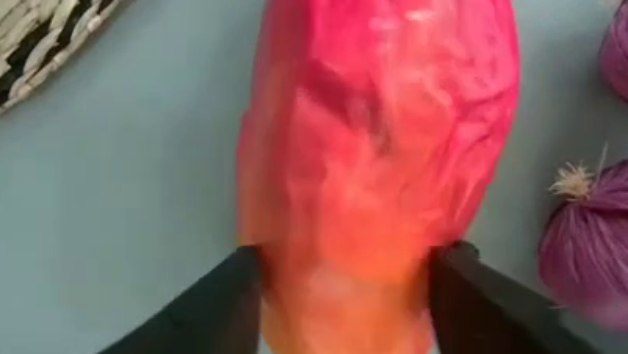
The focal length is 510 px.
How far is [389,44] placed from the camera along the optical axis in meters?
0.089

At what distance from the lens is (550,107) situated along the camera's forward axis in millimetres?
148

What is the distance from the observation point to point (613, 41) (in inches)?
5.14

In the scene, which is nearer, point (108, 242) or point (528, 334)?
point (528, 334)

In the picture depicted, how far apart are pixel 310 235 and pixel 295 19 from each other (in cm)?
4.0

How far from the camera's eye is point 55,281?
0.145m

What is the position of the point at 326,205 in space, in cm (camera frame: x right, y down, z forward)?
(0.2, 0.5, 9.3)

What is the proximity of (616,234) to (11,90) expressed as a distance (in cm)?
15.5

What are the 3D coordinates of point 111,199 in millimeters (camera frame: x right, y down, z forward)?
(-57, 6, 144)

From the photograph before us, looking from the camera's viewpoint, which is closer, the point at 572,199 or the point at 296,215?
the point at 296,215

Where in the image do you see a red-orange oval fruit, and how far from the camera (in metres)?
(367, 129), 0.091 metres

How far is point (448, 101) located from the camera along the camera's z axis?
93mm

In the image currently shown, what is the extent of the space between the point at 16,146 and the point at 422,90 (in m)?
0.114

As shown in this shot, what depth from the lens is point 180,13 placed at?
0.140 meters

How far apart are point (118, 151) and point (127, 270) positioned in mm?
34

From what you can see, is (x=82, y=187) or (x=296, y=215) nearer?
(x=296, y=215)

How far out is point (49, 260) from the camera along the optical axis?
14.4 cm

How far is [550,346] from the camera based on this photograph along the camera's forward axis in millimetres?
64
